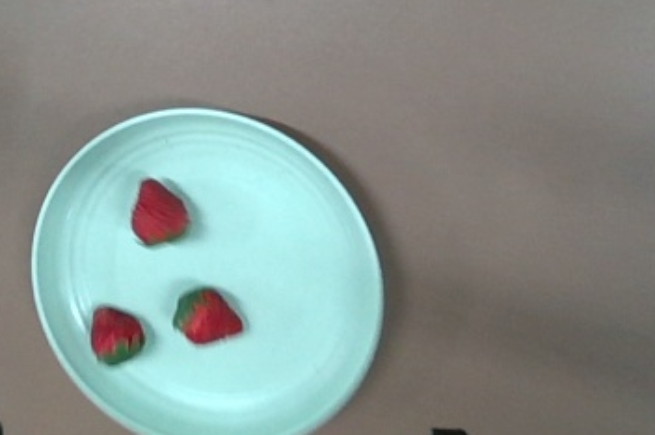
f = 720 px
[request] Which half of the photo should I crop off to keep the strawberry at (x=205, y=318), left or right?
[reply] right
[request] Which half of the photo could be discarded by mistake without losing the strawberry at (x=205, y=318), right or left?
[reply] right
